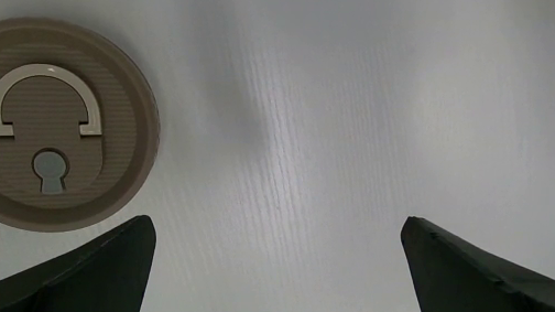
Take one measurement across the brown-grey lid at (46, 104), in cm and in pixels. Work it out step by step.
Physical span ≈ 11.3 cm
Endpoints: (46, 19), (46, 230)
Apparent span = 230 - 19 = 211 px
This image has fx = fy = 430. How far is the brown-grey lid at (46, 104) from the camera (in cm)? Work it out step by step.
Depth = focal length * physical span / apparent span = 430 * 11.3 / 211 = 23.0 cm
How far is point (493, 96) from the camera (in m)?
0.306
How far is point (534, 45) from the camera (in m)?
0.304
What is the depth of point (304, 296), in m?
0.307
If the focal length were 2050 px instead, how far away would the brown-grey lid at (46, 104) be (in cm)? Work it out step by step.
Depth = focal length * physical span / apparent span = 2050 * 11.3 / 211 = 109.8 cm
